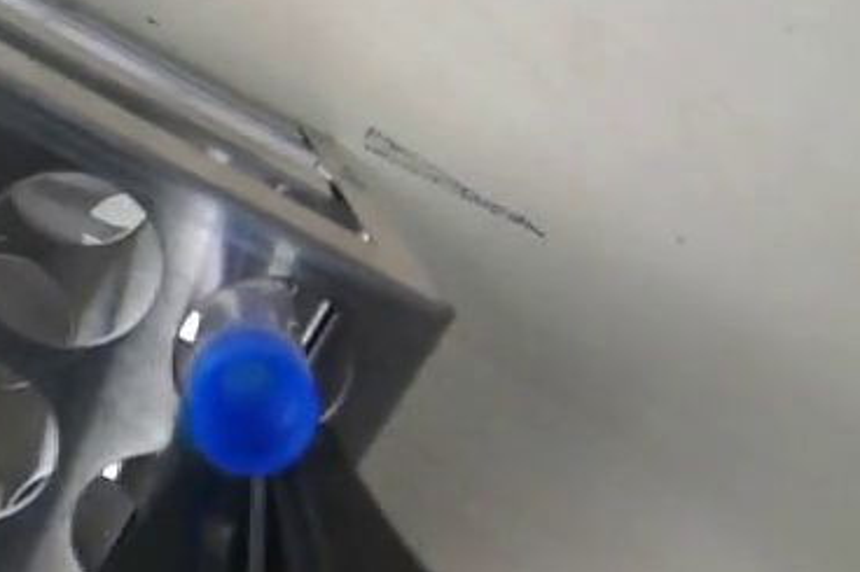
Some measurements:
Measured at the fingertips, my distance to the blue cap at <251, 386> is 24 mm.
